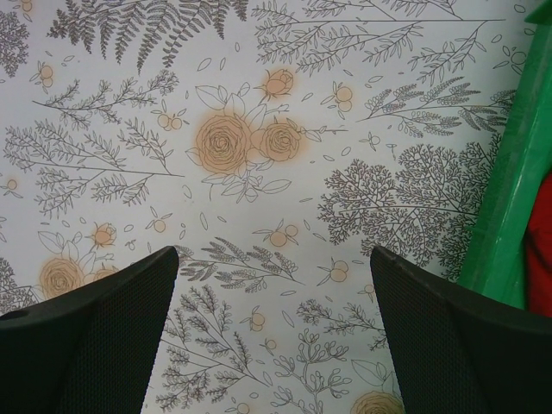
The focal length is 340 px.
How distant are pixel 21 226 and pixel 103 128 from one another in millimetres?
107

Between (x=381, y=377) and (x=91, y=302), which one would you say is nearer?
(x=91, y=302)

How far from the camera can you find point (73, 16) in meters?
0.252

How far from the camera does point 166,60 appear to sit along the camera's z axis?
9.53 inches

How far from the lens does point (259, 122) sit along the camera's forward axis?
23.4 centimetres

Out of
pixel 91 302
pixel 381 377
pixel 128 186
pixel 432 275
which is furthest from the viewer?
pixel 128 186

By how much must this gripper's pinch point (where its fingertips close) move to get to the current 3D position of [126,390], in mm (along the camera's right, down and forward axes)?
(-43, 34, -51)

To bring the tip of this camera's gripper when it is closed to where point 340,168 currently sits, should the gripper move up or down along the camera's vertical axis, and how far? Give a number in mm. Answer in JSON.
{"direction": "up", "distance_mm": 47}

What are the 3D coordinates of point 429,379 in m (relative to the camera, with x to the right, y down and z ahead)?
(0.042, 0.046, 0.092)

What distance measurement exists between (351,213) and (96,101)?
0.206 m

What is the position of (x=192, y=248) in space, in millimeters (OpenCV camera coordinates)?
(-61, 28, 247)

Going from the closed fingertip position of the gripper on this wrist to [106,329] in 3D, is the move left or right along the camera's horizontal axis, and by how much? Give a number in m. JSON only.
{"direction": "left", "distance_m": 0.043}

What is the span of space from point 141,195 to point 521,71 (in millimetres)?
265

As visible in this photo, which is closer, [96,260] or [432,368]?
[432,368]

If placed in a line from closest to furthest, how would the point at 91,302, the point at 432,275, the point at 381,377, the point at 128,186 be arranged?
the point at 91,302
the point at 432,275
the point at 381,377
the point at 128,186

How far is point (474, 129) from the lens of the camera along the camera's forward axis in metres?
0.211

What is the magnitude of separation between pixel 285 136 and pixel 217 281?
114 mm

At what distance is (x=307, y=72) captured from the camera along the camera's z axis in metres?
0.226

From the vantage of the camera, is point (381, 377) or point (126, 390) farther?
point (381, 377)

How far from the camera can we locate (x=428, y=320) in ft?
0.303

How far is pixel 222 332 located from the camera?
0.247 m

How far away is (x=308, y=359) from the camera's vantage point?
23.7cm

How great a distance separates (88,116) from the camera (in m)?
0.255

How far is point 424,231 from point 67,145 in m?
0.268

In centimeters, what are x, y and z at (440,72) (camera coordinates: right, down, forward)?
(10.4, -8.8, 21.2)

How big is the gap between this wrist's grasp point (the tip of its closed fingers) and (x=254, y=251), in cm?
9.2

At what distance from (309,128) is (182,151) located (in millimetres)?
92
